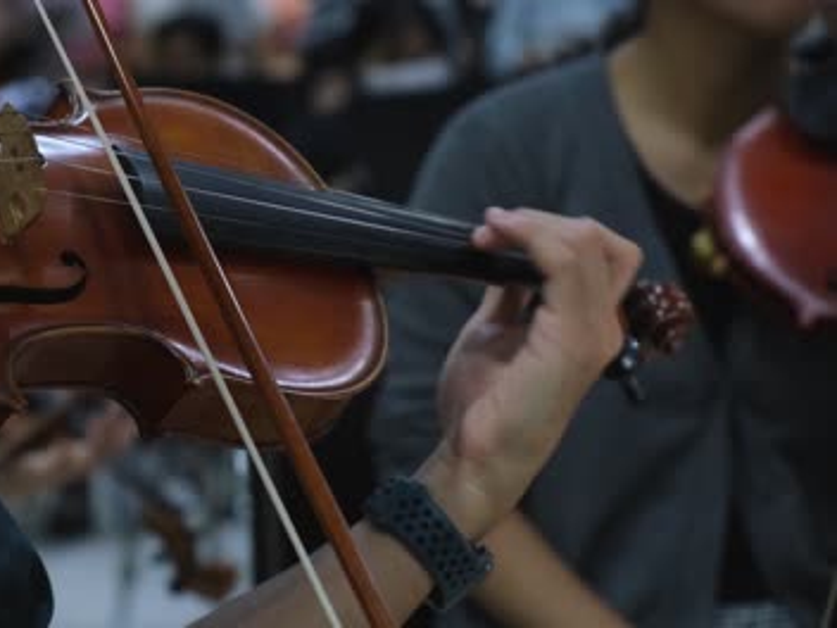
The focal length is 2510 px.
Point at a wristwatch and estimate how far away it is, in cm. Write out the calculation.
Location: (429, 538)
Edges: (381, 486), (472, 588)
Apparent span = √((472 - 381)² + (588 - 486)²) = 137 px
Physical span ≈ 5.1 cm
Distance = focal length · physical span / apparent span = 2510 · 5.1 / 137 = 93.4 cm
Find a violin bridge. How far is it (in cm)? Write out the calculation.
Location: (13, 174)
Edges: (8, 105), (13, 241)
Apparent span = √((13 - 8)² + (241 - 105)²) = 136 px
Physical span ≈ 4.8 cm
Distance = focal length · physical span / apparent span = 2510 · 4.8 / 136 = 88.6 cm
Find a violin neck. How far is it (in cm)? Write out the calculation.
Location: (319, 227)
Edges: (134, 184), (538, 274)
Apparent span = √((538 - 134)² + (274 - 184)²) = 414 px
Physical span ≈ 16.0 cm
Distance = focal length · physical span / apparent span = 2510 · 16.0 / 414 = 97.0 cm
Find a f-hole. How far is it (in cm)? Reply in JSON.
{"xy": [13, 298], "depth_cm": 88.7}
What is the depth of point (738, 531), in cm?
127.6
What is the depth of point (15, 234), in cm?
89.0
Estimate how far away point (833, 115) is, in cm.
122.1
